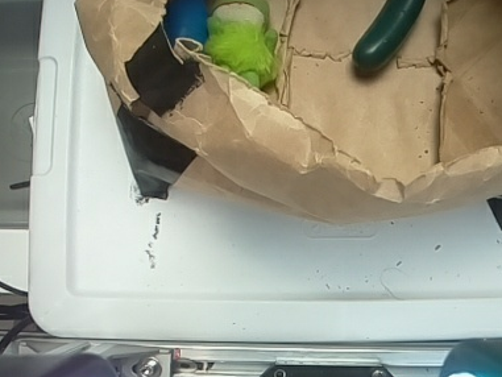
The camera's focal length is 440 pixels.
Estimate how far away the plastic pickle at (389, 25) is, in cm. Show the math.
Actual size ~ 2.4 cm
Edges: (375, 16), (406, 37)
Size in the image = sqrt((406 - 375)**2 + (37 - 16)**2) = 37 px
Distance from the camera = focal length * actual size / size in the image = 440 * 2.4 / 37 = 28.5 cm
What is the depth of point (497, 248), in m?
0.274
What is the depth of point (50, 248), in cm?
28.1
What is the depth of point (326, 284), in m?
0.275
